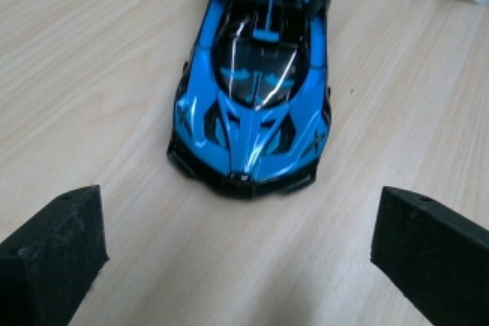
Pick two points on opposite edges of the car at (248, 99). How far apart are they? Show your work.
Physical size ≈ 6.9 cm
Edge pixels: (174, 99), (329, 99)
Size in pixels = 329 − 174 = 155 px
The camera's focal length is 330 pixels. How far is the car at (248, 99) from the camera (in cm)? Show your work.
Depth = focal length × physical size ÷ size in pixels = 330 × 6.9 ÷ 155 = 14.7 cm
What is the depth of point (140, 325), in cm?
11.9
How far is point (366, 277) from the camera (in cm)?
13.1
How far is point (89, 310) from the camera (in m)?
0.120
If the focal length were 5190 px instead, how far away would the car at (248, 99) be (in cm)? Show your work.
Depth = focal length × physical size ÷ size in pixels = 5190 × 6.9 ÷ 155 = 231.0 cm
